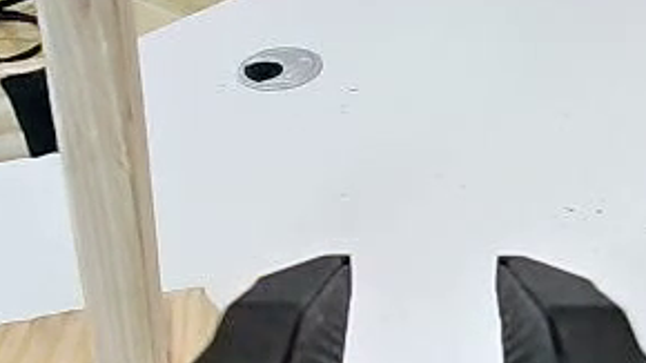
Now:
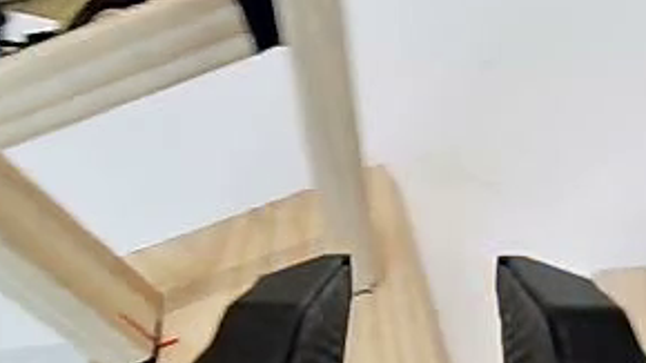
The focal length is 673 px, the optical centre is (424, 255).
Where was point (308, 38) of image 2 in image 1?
[85, 148]
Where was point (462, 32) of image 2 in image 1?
[321, 157]
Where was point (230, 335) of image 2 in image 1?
on the gripper
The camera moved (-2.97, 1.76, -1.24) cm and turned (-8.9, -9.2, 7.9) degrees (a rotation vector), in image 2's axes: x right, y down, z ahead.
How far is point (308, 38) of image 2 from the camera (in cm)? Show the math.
In image 1: (85, 148)
Lens distortion: small
Without the rotation = (85, 148) rotated by (8.9, 9.2, -7.9) degrees = (185, 88)
Disparity in x = 185 − 308 = -123 px
Pixels from centre = 185 − 424 = -239 px
Depth = (focal length × move right − pixels from centre × move ahead) / disparity = (673 × (-2.97) − (-239) × (-1.24)) / (-123) = (-1998.81 − 296.36) / (-123) = -2295.17 / (-123) = 18.7 cm
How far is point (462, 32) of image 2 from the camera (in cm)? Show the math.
In image 1: (321, 157)
Lens distortion: small
Without the rotation = (321, 157) rotated by (8.9, 9.2, -7.9) degrees = (408, 57)
Disparity in x = 408 − 462 = -54 px
Pixels from centre = 408 − 424 = -16 px
Depth = (focal length × move right − pixels from centre × move ahead) / disparity = (673 × (-2.97) − (-16) × (-1.24)) / (-54) = (-1998.81 − 19.84) / (-54) = -2018.65 / (-54) = 37.4 cm
